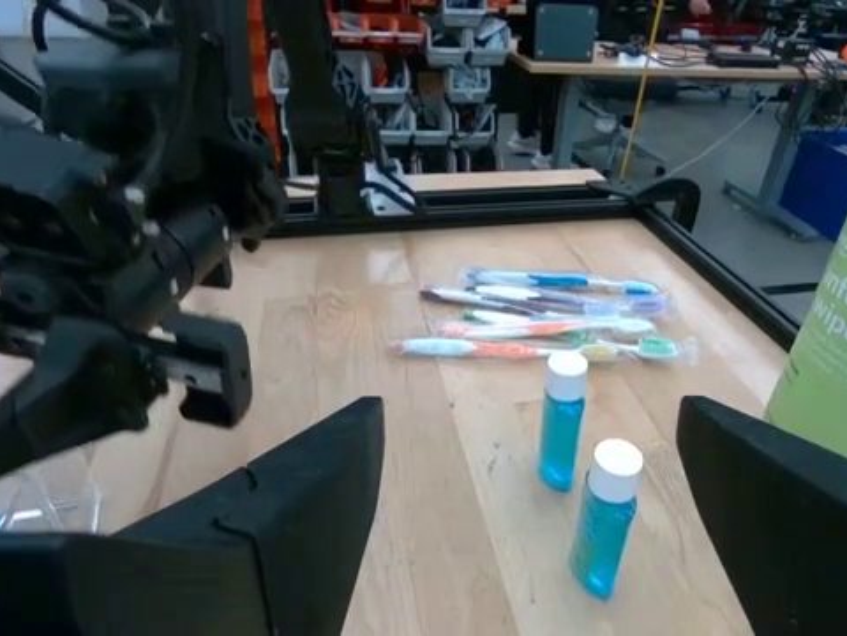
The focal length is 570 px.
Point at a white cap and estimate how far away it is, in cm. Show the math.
Position in the image: (616, 470)
Endpoints: (608, 500), (623, 440)
Size in pixels = sqrt((623 - 608)^2 + (500 - 440)^2) = 62 px
Actual size ≈ 2.8 cm
Depth = focal length * actual size / size in pixels = 570 * 2.8 / 62 = 25.7 cm
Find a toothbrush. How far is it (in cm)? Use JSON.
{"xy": [479, 276], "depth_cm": 57.3}
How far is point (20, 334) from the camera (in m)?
0.254
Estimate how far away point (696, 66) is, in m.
2.333
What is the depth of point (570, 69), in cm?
211.7
